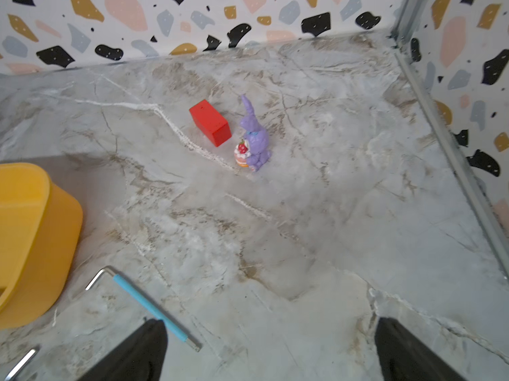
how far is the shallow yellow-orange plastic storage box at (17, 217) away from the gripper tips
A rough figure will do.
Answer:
Roughly 381 mm
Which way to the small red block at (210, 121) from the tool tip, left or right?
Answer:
Left
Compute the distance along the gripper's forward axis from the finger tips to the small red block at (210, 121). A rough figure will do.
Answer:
Roughly 259 mm
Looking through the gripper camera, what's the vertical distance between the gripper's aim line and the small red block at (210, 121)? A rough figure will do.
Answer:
Up 40 mm
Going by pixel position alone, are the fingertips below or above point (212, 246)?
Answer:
Below
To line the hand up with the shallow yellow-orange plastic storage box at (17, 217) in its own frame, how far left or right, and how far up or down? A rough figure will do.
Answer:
Left 327 mm; down 60 mm
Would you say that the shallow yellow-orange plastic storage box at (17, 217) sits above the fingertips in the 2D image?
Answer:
Yes
